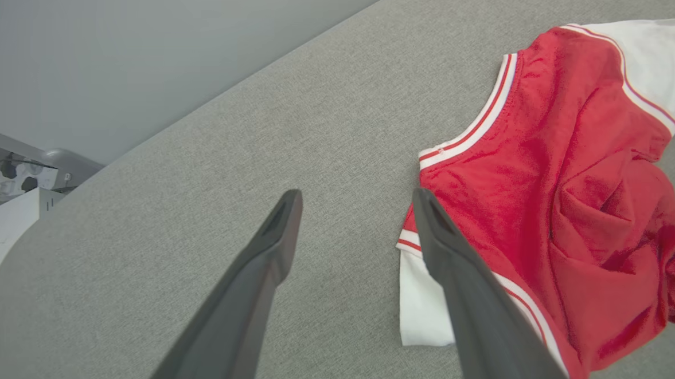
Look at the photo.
Guess how far the point at (56, 249) is from the lens.
Answer: 0.294 m
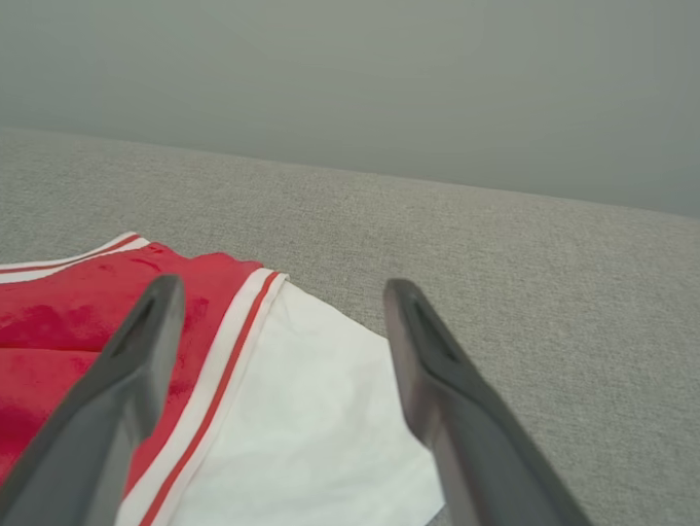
Guess how far the point at (295, 139) is from the lens.
Answer: 0.597 m
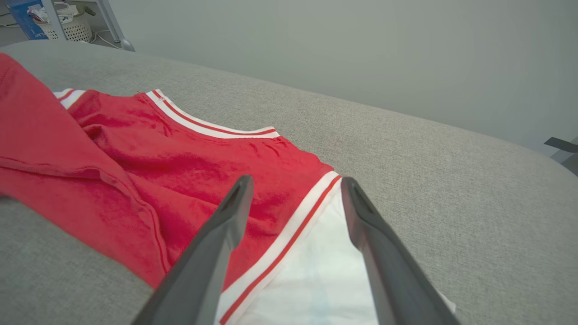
Guess how far the point at (137, 30) is from the lens.
Answer: 0.633 m
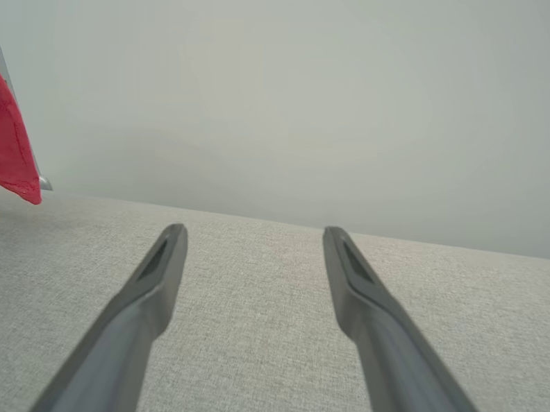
Guess how far the point at (26, 218) is from the lens.
Answer: 0.352 m
